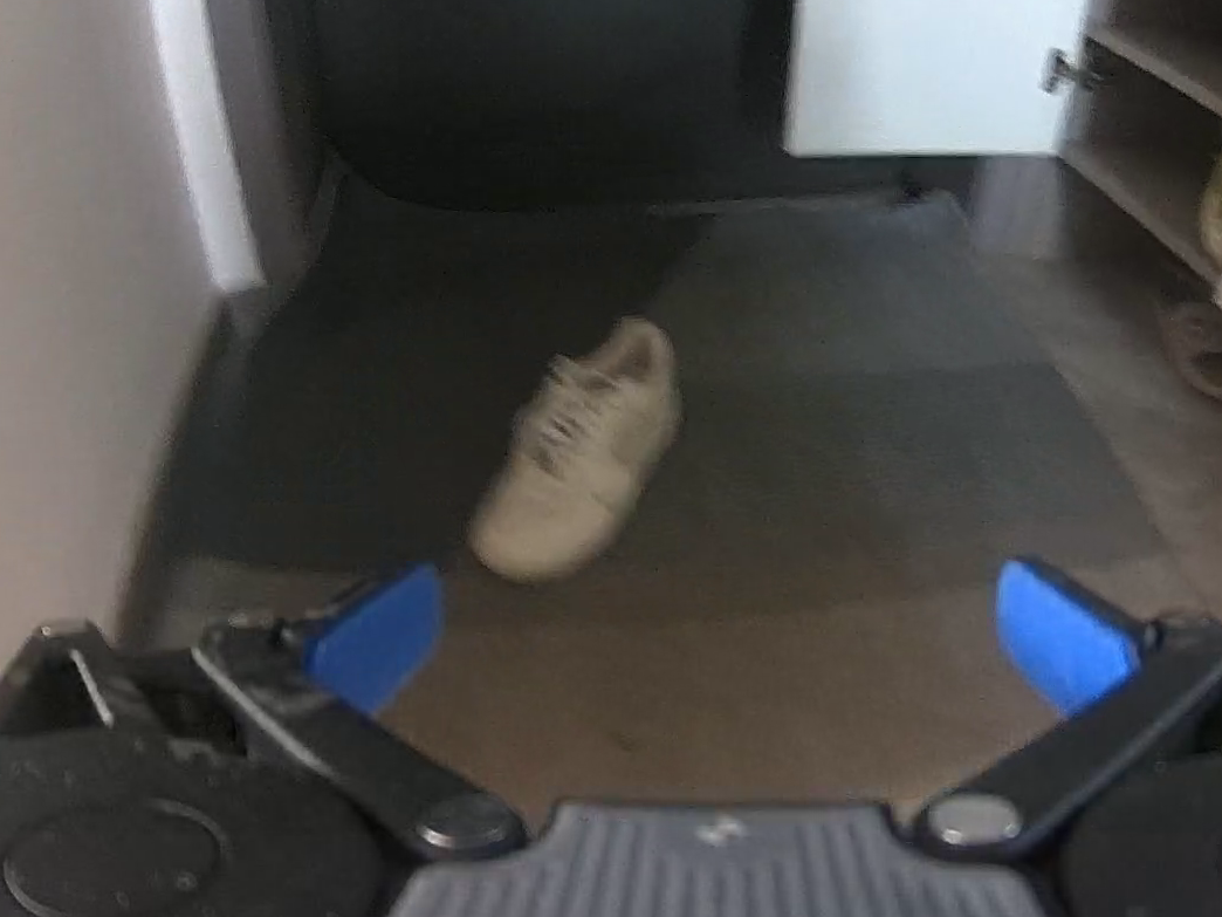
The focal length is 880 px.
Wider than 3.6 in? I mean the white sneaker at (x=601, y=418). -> Yes
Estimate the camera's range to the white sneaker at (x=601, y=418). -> 30.2 in.
